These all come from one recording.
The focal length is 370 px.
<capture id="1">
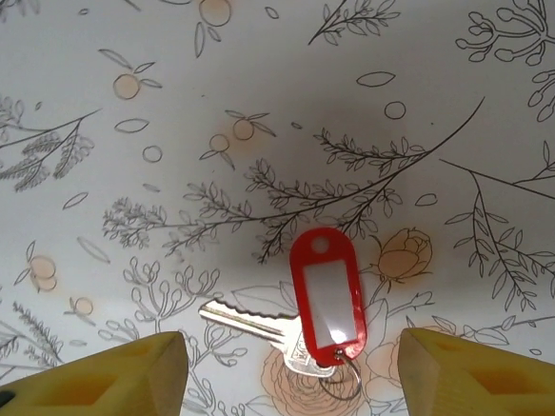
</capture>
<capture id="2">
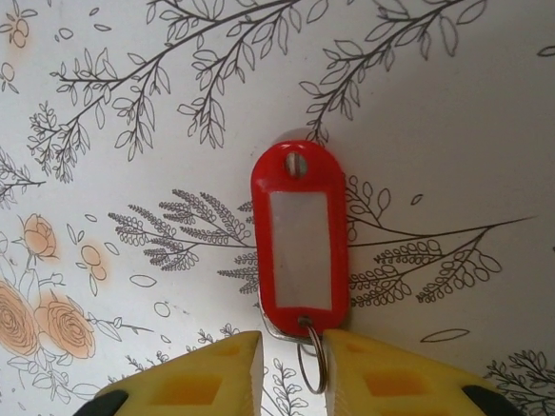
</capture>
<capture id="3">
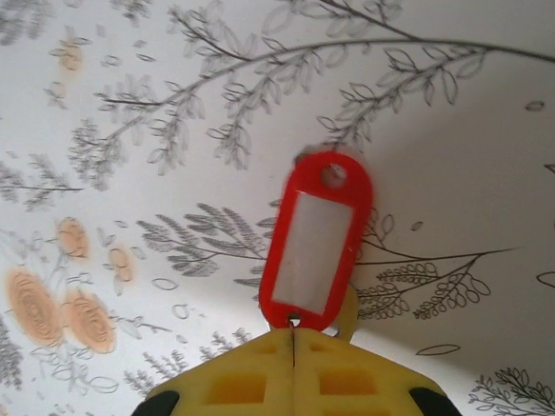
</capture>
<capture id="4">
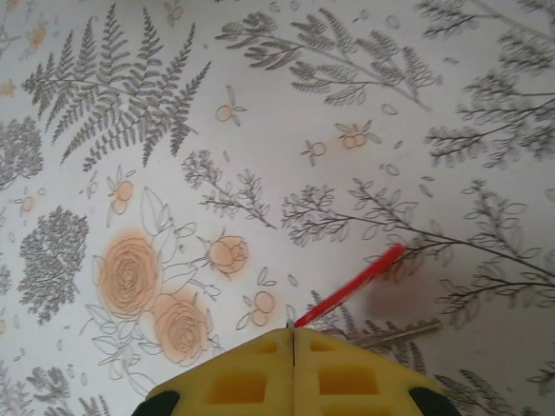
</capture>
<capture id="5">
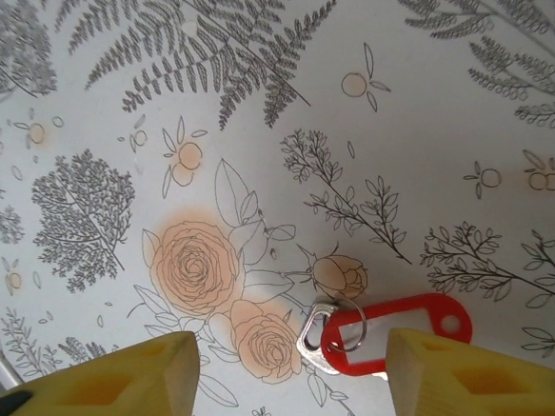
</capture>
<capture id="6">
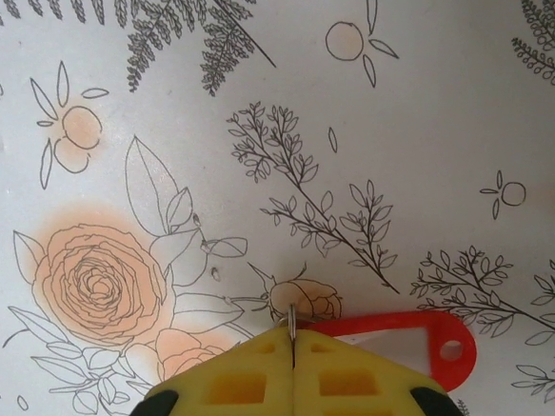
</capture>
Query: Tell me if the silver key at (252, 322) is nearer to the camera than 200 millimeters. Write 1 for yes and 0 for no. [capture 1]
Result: 1
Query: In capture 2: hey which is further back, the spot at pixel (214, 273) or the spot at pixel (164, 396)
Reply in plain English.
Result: Of the spot at pixel (214, 273) and the spot at pixel (164, 396), the one farther from the camera is the spot at pixel (214, 273).
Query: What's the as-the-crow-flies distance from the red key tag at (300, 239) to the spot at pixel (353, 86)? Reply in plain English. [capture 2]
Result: The estimated distance from the spot at pixel (353, 86) to the red key tag at (300, 239) is 37 millimeters.
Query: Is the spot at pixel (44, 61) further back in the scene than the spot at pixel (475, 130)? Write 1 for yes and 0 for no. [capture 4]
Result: 1
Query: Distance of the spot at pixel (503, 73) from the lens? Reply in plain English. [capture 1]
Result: The distance from the camera to the spot at pixel (503, 73) is 108 millimeters.
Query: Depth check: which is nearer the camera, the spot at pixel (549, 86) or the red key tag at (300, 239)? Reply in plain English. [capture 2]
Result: Comparing the spot at pixel (549, 86) and the red key tag at (300, 239), the smaller distance from the camera belongs to the spot at pixel (549, 86).
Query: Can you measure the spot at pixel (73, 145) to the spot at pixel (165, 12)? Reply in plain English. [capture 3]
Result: The segment joining the spot at pixel (73, 145) and the spot at pixel (165, 12) has a length of 63 millimeters.
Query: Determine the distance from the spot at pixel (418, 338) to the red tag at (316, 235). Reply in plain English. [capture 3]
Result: The vector from the spot at pixel (418, 338) to the red tag at (316, 235) has a length of 38 millimeters.
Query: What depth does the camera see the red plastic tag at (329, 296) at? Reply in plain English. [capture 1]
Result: The red plastic tag at (329, 296) is at a depth of 127 millimeters.
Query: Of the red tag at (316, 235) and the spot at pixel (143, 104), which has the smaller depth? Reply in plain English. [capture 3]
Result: Between the red tag at (316, 235) and the spot at pixel (143, 104), the one closer to the camera is the red tag at (316, 235).
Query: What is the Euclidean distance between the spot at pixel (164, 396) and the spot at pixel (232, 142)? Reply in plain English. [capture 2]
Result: distance from the spot at pixel (164, 396) to the spot at pixel (232, 142) is roughly 57 millimeters
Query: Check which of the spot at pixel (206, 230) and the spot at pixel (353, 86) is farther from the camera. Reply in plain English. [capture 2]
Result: Of the two, the spot at pixel (206, 230) and the spot at pixel (353, 86), the farther is the spot at pixel (206, 230).
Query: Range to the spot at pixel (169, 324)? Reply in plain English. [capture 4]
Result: Looking through the camera, the spot at pixel (169, 324) is about 165 millimeters away.
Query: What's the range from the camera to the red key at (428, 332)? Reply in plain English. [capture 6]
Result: As far as I can tell, the red key at (428, 332) is 96 millimeters from the camera.
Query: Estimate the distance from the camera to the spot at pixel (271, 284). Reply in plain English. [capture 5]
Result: The camera is separated from the spot at pixel (271, 284) by 138 millimeters.
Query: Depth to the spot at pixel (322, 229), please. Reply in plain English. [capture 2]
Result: Along the camera's viewing axis, the spot at pixel (322, 229) is 87 millimeters out.
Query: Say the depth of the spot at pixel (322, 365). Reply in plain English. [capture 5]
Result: The camera is separated from the spot at pixel (322, 365) by 132 millimeters.
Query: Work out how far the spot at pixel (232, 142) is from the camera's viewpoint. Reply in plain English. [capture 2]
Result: Seen from the camera, the spot at pixel (232, 142) lies at a depth of 93 millimeters.
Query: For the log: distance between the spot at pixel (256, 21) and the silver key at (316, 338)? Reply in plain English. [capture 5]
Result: The estimated distance from the silver key at (316, 338) to the spot at pixel (256, 21) is 116 millimeters.
